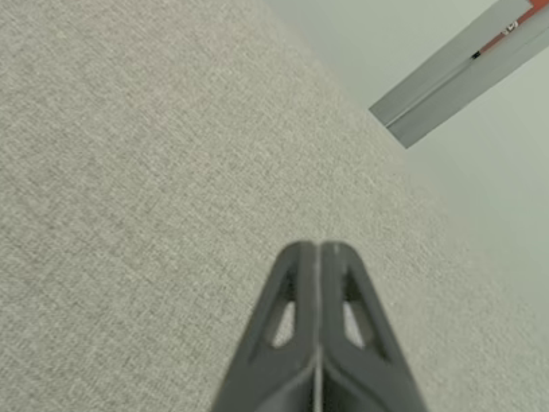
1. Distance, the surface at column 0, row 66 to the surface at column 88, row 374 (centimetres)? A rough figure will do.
Approx. 11cm.
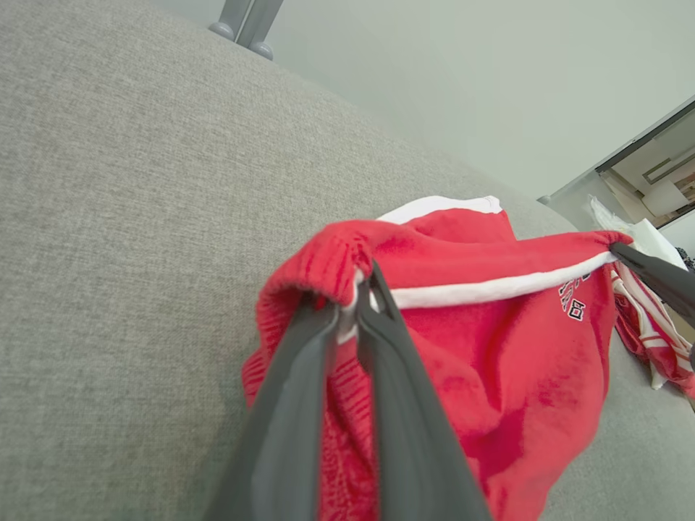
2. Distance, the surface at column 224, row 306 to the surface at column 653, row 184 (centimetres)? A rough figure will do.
Approx. 552cm.
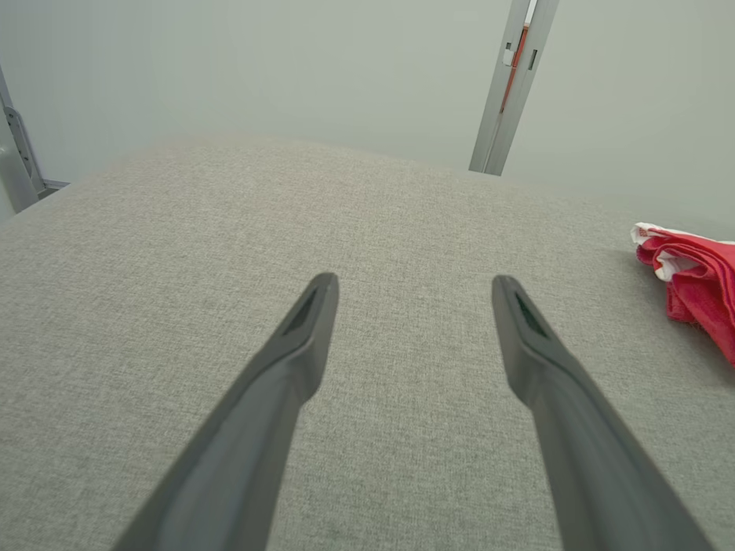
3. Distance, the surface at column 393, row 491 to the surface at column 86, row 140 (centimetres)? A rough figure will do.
Approx. 103cm.
